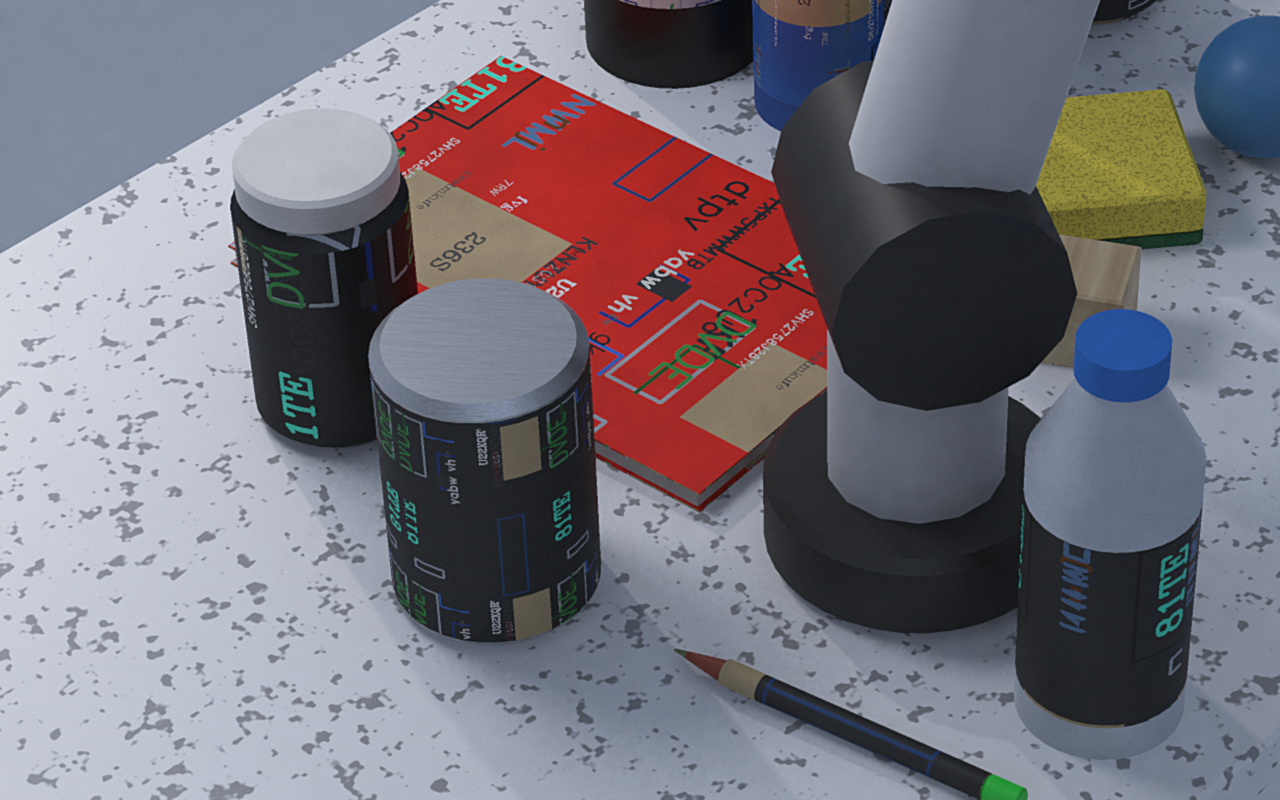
### how far away is the jar at (319, 267) from the camera in this shot
Use metres. Format: JSON
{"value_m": 1.29}

### The bottle at (1109, 548) — depth? Use metres. Format: JSON
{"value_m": 1.15}

### How far away from the viewer does the can at (487, 459) sit? Use metres. Format: JSON
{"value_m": 1.21}

### Range to the pen at (857, 729)? Use metres. Format: JSON
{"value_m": 1.22}

